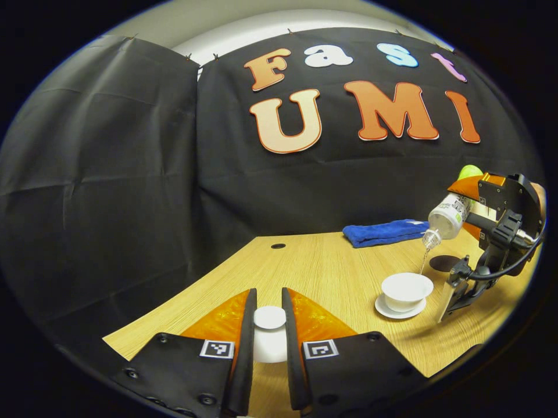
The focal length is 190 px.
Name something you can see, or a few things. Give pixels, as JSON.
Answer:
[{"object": "teacup", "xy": [406, 288]}]

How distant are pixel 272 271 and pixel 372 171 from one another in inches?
21.70

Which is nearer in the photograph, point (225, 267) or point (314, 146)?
point (225, 267)

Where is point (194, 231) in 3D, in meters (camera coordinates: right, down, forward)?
(-0.353, 0.110, 0.717)

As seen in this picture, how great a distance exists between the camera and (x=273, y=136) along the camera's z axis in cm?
74.9

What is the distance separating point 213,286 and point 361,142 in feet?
2.436

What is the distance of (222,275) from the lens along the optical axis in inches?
18.20

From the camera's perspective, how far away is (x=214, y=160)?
0.822 m

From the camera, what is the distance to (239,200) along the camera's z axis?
0.834 m

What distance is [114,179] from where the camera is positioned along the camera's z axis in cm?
41.7

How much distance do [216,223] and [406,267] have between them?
794 mm

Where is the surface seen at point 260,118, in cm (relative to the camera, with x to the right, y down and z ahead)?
(-7.6, -46.8, 74.9)

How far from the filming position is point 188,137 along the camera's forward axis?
29.61 inches

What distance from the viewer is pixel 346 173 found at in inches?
27.00

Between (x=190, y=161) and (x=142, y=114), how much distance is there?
0.345 metres

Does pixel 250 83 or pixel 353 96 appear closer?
pixel 353 96

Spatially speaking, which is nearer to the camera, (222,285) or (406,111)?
(222,285)

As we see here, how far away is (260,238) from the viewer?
2.714 feet
